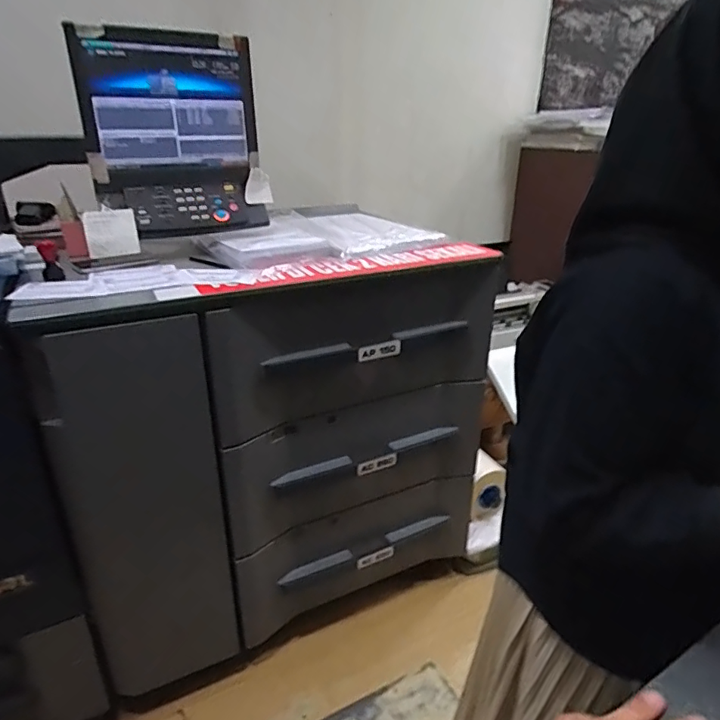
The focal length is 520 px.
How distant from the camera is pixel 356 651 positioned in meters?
1.431

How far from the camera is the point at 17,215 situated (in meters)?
1.273

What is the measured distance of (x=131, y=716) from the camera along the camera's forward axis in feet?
4.210

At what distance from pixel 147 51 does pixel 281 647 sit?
4.859 feet

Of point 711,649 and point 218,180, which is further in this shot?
point 218,180

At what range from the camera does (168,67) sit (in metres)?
1.069

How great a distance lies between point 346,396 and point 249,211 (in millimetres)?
500

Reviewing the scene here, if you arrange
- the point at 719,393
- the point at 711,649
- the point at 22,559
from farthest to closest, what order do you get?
1. the point at 22,559
2. the point at 719,393
3. the point at 711,649

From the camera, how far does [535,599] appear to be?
2.298 feet

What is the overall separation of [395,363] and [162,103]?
76.8 centimetres

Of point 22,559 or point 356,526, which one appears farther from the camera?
point 356,526

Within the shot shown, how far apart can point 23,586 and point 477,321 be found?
3.731 ft

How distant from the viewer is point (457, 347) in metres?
1.348

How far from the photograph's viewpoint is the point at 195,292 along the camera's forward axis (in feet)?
3.211

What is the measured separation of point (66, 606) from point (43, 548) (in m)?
0.137

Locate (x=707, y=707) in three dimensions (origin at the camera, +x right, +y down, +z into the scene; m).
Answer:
(0.257, 0.257, 0.389)

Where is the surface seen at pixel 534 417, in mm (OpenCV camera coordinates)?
(182, 60, 545)

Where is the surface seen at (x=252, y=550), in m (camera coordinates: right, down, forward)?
(-0.257, 0.455, 1.252)

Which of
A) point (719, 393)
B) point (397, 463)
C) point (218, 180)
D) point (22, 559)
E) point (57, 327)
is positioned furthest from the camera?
point (397, 463)

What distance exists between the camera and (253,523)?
122.8cm

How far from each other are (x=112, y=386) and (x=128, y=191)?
0.441 metres

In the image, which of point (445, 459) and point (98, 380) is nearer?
point (98, 380)

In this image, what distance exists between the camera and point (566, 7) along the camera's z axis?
234.0 cm
